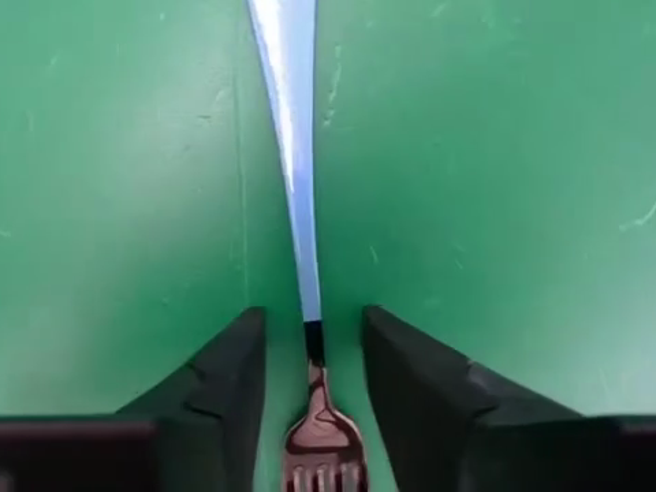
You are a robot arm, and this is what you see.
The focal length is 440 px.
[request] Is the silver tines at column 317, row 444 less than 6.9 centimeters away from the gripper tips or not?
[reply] Yep.
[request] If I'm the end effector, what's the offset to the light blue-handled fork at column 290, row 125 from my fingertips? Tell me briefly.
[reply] 0.6 centimeters left, 4.7 centimeters up and 1.1 centimeters forward, relative to the hand.
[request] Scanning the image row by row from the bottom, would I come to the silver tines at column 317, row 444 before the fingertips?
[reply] Yep.
